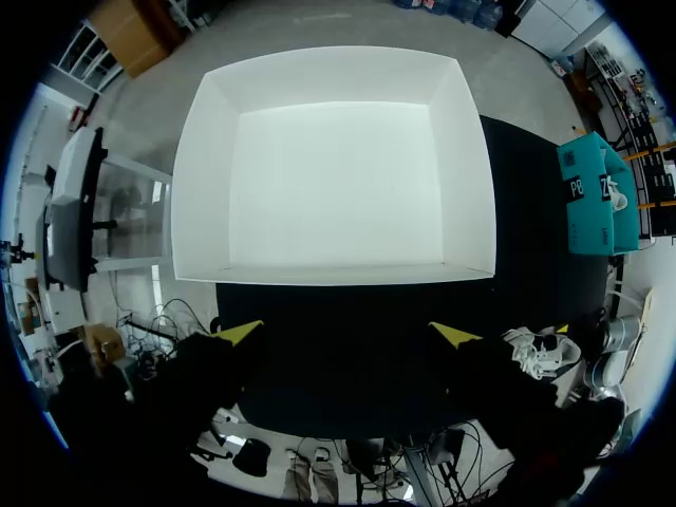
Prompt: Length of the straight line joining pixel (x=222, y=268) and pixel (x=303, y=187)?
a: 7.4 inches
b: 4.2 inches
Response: a

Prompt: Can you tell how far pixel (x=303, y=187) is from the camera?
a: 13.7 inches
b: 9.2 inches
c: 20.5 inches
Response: a

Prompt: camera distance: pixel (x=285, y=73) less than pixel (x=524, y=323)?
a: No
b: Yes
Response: b

